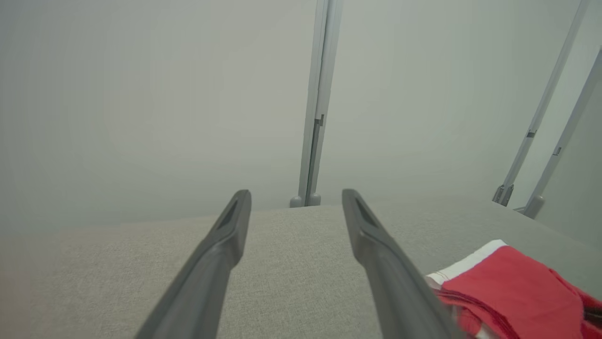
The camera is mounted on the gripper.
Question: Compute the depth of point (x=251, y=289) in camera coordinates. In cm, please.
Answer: Close to 25.2 centimeters.

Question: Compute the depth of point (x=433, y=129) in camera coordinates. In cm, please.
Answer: Close to 82.1 centimeters.

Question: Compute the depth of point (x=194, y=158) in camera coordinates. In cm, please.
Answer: Close to 60.8 centimeters.

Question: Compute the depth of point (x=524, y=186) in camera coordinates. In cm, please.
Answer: Close to 103.5 centimeters.

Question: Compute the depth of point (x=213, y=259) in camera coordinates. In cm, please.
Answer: Close to 6.7 centimeters.

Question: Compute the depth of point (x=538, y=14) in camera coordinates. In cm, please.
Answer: Close to 74.7 centimeters.

